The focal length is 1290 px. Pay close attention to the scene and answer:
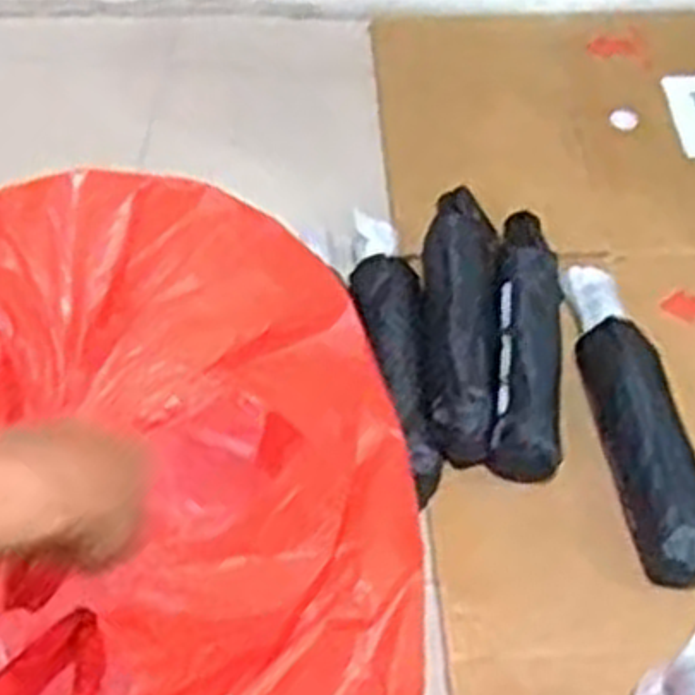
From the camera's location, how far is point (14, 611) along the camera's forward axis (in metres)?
0.76

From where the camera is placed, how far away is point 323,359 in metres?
0.78

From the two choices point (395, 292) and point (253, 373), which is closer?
point (253, 373)

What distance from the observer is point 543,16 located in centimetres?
134.1

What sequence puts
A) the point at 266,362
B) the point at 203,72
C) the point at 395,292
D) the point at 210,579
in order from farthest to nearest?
the point at 203,72 → the point at 395,292 → the point at 266,362 → the point at 210,579

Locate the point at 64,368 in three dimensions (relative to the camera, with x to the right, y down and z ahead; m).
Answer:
(-0.162, 0.012, 0.740)

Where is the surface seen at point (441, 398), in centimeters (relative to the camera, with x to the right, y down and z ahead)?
(7.1, 3.8, 96.4)

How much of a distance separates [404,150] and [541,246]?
0.18 metres

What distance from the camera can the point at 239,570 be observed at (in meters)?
0.68

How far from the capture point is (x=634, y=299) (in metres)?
1.10

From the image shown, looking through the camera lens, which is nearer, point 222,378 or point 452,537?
point 222,378

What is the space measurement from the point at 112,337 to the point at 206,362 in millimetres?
69

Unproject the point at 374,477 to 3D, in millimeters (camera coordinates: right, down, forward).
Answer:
(17, 82, 809)

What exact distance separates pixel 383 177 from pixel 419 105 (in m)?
0.12

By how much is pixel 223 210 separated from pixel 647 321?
44.0 centimetres

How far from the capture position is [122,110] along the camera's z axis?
128.6 cm

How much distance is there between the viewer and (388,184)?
3.787ft

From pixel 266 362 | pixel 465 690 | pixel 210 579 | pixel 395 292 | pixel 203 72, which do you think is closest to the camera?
pixel 210 579

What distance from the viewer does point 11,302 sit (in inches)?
29.86

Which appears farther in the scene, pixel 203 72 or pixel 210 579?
pixel 203 72

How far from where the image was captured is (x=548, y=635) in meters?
0.90

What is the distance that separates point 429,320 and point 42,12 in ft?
2.00

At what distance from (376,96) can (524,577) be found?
0.53 metres
